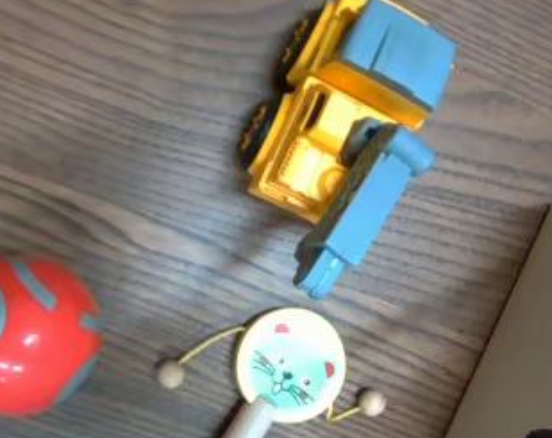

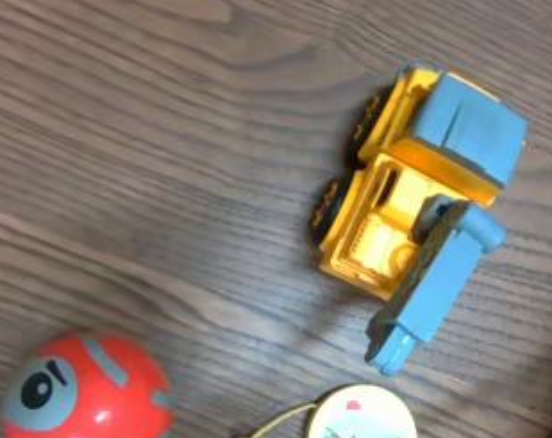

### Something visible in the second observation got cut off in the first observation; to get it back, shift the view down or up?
up

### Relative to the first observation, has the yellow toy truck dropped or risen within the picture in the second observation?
dropped

